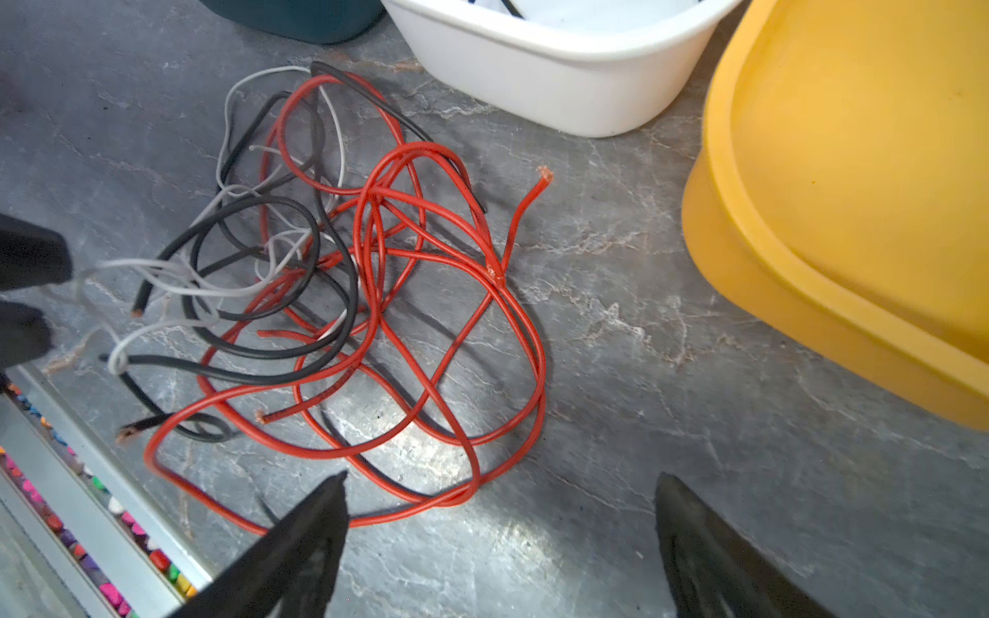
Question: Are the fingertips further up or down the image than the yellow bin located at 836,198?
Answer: In the image, the fingertips appear further down.

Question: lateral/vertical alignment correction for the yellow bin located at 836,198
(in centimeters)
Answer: Jog 13.7cm to the right and 5.8cm up.

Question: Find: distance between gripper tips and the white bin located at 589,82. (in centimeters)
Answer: I'd put it at 12.7cm.

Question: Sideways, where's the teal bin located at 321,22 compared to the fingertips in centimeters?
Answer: It's 9.3cm to the left.

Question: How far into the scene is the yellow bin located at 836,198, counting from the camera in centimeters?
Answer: It's about 14.0cm away.

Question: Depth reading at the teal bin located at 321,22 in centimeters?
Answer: 18.4cm or so.

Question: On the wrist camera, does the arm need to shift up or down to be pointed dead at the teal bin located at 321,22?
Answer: Up, as the camera sees it.

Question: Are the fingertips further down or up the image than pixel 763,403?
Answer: The fingertips are further down in the image.

